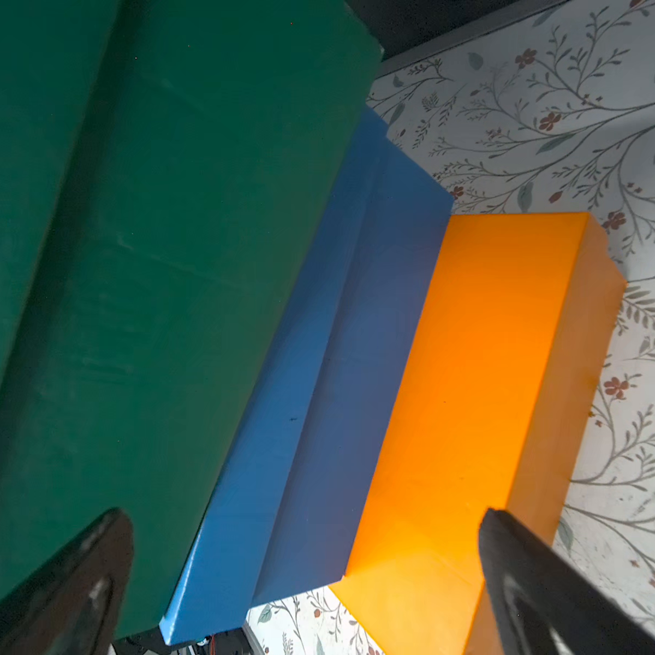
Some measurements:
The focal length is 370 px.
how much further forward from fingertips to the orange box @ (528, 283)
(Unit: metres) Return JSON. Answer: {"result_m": 0.122}
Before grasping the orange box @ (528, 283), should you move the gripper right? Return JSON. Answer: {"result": true}
